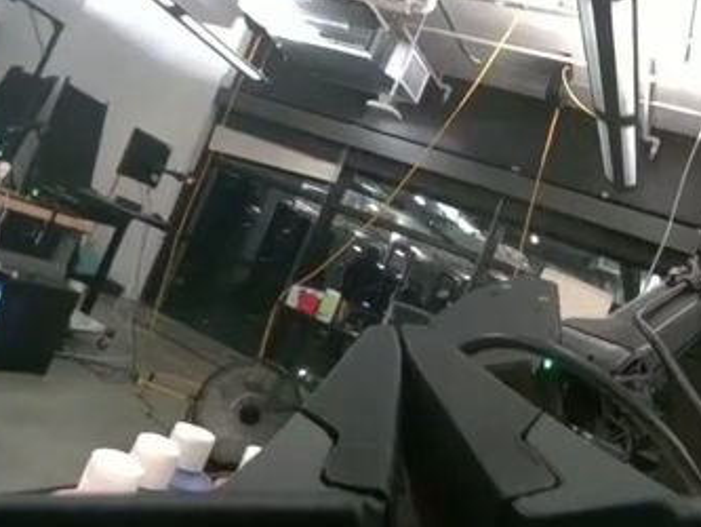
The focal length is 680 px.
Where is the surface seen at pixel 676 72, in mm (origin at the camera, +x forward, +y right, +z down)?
(3857, 1876, -1097)

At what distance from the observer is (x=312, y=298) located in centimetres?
442.2

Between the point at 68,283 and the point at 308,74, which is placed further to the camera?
the point at 308,74

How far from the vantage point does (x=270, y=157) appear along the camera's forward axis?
5.354 meters

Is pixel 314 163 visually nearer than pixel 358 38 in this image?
No

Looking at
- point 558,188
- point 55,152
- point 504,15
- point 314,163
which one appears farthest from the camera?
point 314,163

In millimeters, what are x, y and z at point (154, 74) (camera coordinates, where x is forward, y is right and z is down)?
(4947, -1445, -1392)

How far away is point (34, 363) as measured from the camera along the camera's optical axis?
353.8cm

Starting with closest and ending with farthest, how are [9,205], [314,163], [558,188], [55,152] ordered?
[9,205] < [55,152] < [558,188] < [314,163]

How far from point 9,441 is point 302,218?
9.211 ft

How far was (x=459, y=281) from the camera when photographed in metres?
4.822

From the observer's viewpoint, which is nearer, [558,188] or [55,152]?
[55,152]

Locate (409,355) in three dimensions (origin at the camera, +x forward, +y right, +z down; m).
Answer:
(0.094, 0.008, 0.012)

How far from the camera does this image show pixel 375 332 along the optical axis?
10.2 centimetres

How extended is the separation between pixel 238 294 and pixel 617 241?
107.82 inches

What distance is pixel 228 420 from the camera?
3374 millimetres

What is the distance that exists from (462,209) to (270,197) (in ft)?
4.823

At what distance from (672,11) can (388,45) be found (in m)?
1.849

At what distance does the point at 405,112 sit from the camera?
515.8cm

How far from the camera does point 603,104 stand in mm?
3294

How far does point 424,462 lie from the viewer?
8.8cm

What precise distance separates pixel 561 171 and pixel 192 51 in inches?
113.09

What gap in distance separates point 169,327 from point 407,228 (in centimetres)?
199.4
